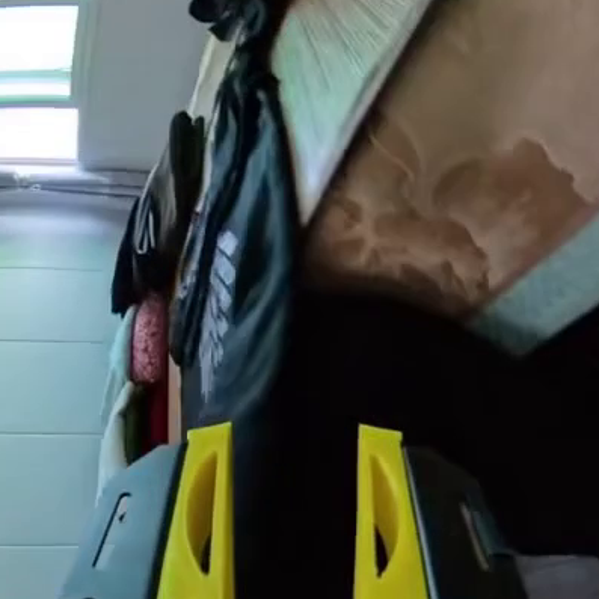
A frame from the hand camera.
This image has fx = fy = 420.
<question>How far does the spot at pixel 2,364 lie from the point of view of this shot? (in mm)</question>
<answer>It's about 1933 mm away.</answer>
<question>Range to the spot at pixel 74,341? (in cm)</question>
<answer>The spot at pixel 74,341 sits about 216.7 cm away.</answer>
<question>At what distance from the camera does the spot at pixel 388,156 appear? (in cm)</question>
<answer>Somewhere near 25.3 cm.</answer>
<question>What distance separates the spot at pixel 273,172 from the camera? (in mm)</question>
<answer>374 mm, roughly.</answer>
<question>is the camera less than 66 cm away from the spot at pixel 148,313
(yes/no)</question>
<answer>no</answer>
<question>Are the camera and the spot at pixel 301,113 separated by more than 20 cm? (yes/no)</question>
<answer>yes</answer>
